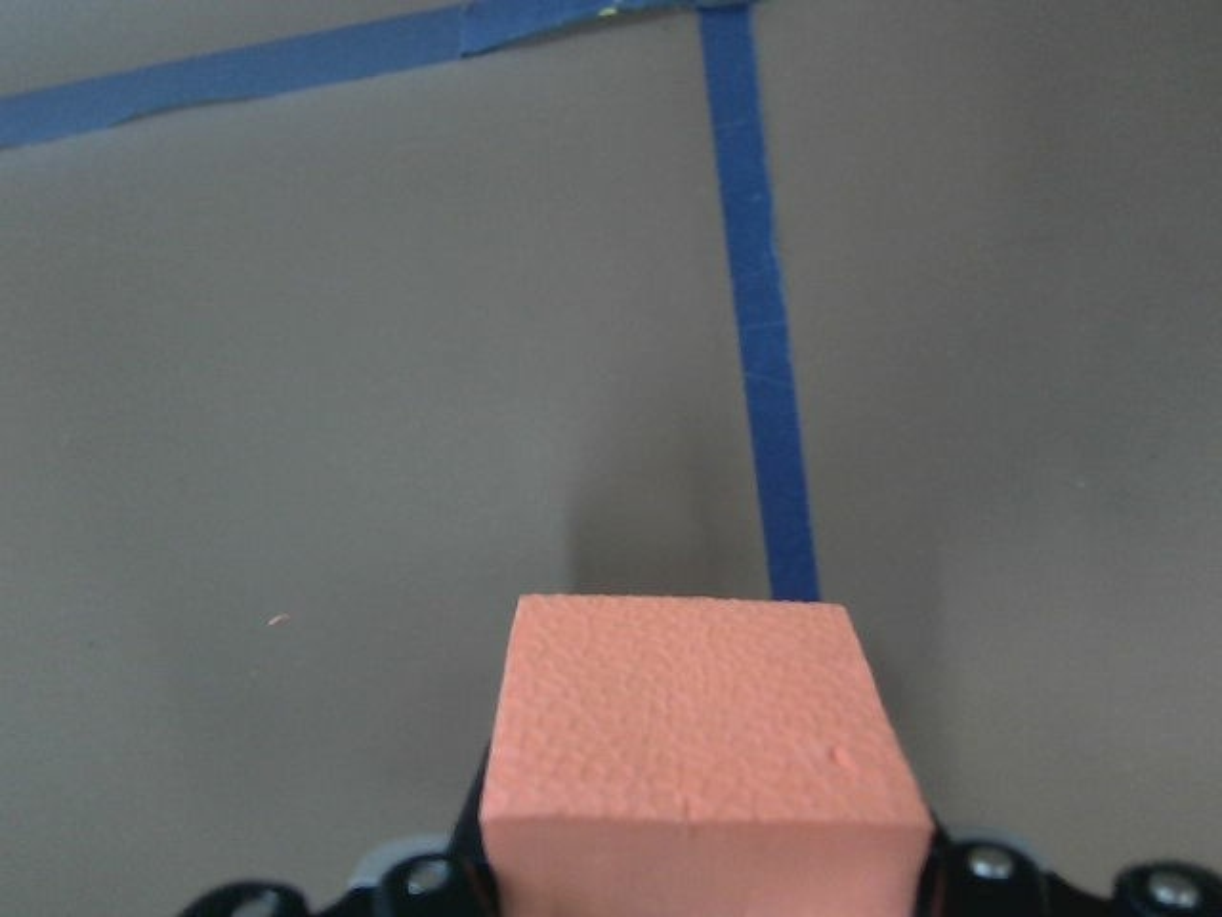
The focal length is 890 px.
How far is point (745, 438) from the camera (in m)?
0.180
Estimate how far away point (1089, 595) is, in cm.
18.2
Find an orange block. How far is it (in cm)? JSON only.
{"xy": [697, 759], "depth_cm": 11.8}
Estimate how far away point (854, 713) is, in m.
0.129
